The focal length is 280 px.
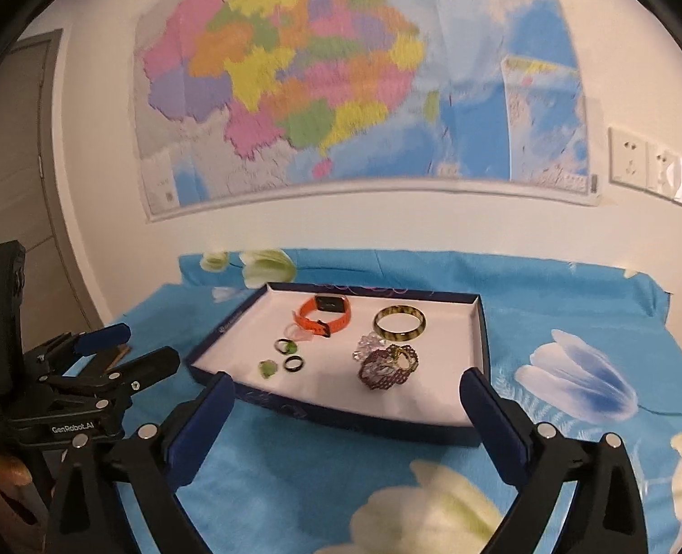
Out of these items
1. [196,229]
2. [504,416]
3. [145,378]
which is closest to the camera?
[504,416]

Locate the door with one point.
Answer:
[23,142]

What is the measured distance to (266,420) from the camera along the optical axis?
218 millimetres

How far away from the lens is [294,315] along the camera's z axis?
0.343 m

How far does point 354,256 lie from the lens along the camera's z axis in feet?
1.431

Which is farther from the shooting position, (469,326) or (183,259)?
(183,259)

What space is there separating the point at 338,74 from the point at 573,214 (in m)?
0.399

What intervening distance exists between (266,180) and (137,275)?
0.630 meters

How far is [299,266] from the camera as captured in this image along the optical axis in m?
0.469

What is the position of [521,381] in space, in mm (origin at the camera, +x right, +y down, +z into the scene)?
(172, 96, 209)

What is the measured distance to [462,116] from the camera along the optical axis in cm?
30.4

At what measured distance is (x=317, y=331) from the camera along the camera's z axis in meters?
0.317

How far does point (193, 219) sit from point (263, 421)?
487mm

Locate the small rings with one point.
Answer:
(294, 364)

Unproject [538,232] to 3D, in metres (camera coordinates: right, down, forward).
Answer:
(0.290, -0.072, 0.331)

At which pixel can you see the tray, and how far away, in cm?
[435, 431], 16.7 cm

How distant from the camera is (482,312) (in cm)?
27.0

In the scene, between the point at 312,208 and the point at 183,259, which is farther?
the point at 183,259

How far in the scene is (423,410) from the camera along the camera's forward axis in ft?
0.683

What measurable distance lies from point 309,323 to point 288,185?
9.62 inches
